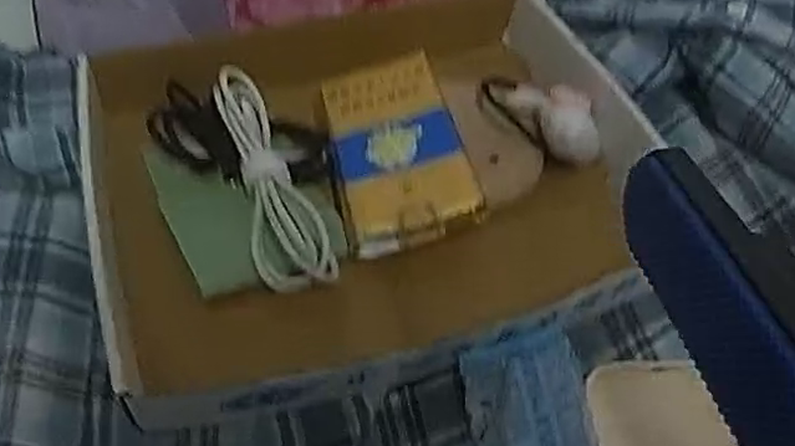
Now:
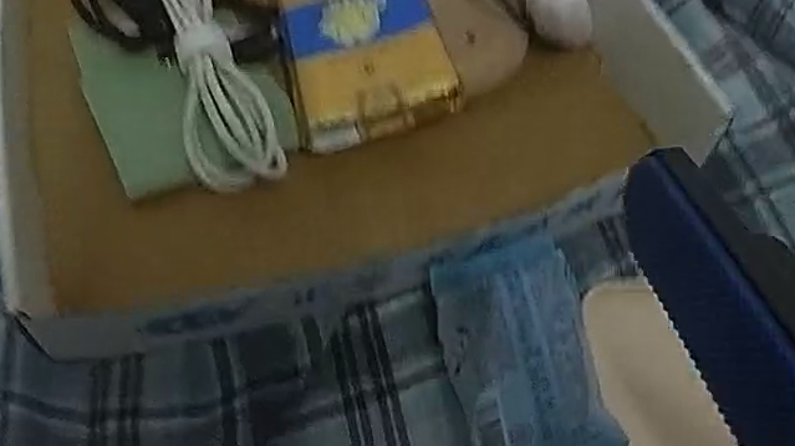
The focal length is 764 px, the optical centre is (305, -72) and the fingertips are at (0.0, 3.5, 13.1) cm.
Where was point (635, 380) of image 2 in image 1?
[628, 439]
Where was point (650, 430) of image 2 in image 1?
out of view
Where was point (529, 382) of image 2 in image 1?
[540, 444]
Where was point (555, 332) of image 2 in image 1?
[561, 404]
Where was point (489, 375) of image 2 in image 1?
[508, 439]
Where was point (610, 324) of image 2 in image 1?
[608, 398]
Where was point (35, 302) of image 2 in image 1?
[132, 385]
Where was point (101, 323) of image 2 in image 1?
[184, 401]
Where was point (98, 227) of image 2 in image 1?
[178, 321]
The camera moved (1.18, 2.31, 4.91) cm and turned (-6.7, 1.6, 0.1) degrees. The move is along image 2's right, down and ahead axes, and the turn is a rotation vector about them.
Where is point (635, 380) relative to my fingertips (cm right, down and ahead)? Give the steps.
In image 1: (628, 439)
Lens distortion: too large to triangulate
Estimated depth ≈ 18.7 cm
Right of the camera ≈ 10.0 cm
Down from the camera ≈ 13.8 cm
From the fingertips = (right, down, depth) - fingertips = (10.0, 13.8, 18.7) - (0.0, 3.5, 13.1) = (10.0, 10.3, 5.6) cm
If I closed now, would that point be between the fingertips? no
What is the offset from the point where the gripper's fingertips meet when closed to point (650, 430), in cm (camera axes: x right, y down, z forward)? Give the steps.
In image 1: out of view, so can't triangulate
Estimated depth ≈ 17.2 cm
Right of the camera ≈ 10.1 cm
Down from the camera ≈ 14.8 cm
From the fingertips = (right, down, depth) - fingertips = (10.1, 14.8, 17.2) - (0.0, 3.5, 13.1) = (10.1, 11.3, 4.1) cm
If I closed now, would that point be between the fingertips? no
